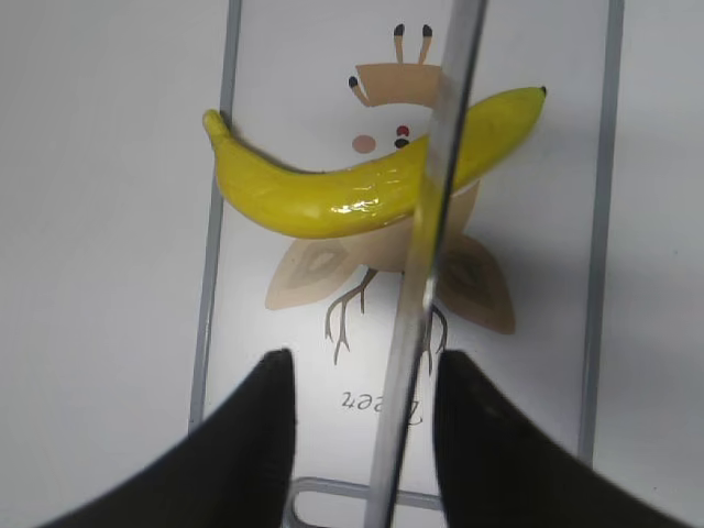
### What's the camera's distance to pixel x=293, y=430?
Roughly 11.6 centimetres.

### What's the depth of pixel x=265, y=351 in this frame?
Roughly 31.3 centimetres.

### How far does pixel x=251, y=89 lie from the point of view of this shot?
Roughly 31.6 centimetres.

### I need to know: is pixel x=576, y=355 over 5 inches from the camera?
Yes.

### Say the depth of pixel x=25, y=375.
Roughly 33.4 centimetres.

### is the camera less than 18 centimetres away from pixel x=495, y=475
Yes.

